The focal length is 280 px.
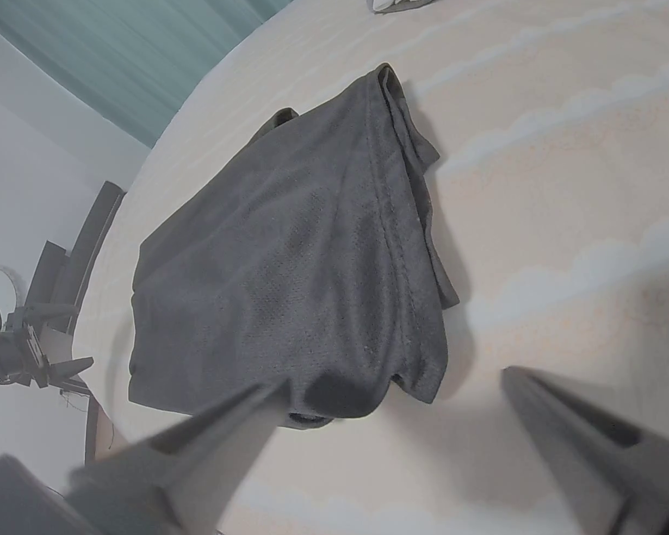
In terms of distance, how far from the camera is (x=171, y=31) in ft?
4.16

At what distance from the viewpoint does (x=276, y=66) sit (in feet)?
1.34

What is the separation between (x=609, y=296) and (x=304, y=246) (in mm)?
155

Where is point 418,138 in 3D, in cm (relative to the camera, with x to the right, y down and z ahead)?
(4.9, -7.7, 15.2)

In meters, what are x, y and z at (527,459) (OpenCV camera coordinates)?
(0.057, 0.063, 0.067)

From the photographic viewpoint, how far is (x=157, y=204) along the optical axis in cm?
51.5

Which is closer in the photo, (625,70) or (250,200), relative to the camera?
(625,70)

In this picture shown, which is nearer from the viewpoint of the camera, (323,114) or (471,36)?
(471,36)

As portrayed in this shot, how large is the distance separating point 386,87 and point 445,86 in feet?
0.18

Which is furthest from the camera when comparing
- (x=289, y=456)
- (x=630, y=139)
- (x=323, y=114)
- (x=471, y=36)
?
(x=323, y=114)

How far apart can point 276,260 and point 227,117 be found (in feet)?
1.27

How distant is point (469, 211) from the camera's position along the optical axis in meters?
0.11

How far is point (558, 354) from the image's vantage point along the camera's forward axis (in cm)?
7.2

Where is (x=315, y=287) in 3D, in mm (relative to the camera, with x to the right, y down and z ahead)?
(-11, 12, 161)

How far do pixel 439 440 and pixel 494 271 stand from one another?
0.215ft

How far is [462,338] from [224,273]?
0.604 ft

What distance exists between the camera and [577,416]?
6.2 centimetres

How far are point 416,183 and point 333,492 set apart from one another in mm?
156

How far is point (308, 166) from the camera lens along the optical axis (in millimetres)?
206

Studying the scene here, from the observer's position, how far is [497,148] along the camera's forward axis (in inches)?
4.34

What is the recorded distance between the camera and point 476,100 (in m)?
0.13

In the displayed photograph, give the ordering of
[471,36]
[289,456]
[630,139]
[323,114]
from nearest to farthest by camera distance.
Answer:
[630,139]
[289,456]
[471,36]
[323,114]

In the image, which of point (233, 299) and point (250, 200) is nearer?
point (233, 299)
